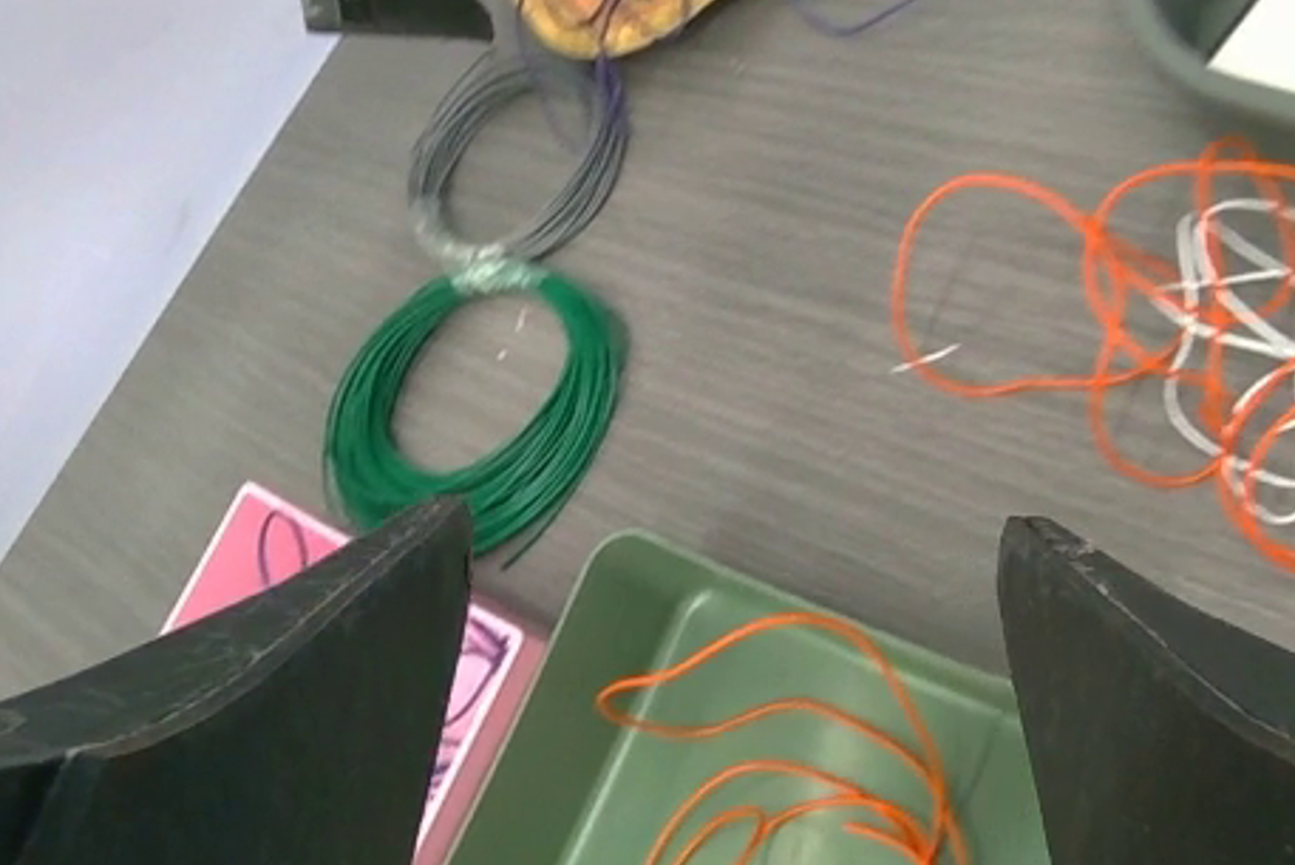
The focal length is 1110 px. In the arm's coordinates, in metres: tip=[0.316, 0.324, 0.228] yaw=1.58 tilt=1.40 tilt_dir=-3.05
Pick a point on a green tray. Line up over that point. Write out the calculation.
Green tray: pixel (579, 798)
Where the gripper would land: (1053, 798)
Gap right in the picture ≈ -0.154 m
Gap up in the picture ≈ 0.009 m
Picture right, in the arm's axes = (cos(yaw), sin(yaw)) = (cos(1.58), sin(1.58)) = (-0.009, 1.000)
Picture up, in the arm's axes = (-sin(yaw), cos(yaw)) = (-1.000, -0.009)
Move = gap right · picture right + gap up · picture up = -0.154 · (-0.009, 1.000) + 0.009 · (-1.000, -0.009) = (-0.008, -0.154) m
Target = tip + move = (0.316, 0.324) + (-0.008, -0.154) = (0.308, 0.170) m
Distance to move = √((-0.008)² + (-0.154)²) = 0.154 m
Lined up already (within 0.02 m)? 0.154 ≥ 0.02, so no
